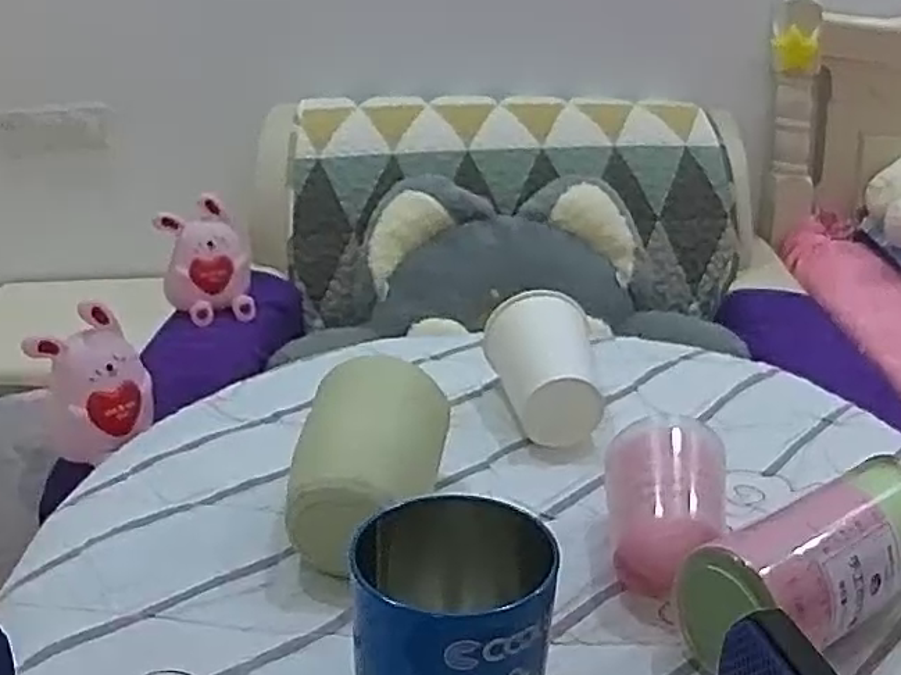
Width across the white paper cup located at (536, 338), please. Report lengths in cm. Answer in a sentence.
For the white paper cup located at (536, 338), the width is 5.8 cm.

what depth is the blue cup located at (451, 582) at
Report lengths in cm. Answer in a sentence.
The blue cup located at (451, 582) is at a depth of 29.0 cm.

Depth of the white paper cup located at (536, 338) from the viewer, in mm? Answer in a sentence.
The camera is separated from the white paper cup located at (536, 338) by 526 mm.

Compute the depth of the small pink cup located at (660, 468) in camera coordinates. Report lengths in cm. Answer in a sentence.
Seen from the camera, the small pink cup located at (660, 468) lies at a depth of 38.9 cm.

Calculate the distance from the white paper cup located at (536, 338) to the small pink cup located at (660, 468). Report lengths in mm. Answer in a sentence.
Taking depth into account, the white paper cup located at (536, 338) and the small pink cup located at (660, 468) are 157 mm apart.

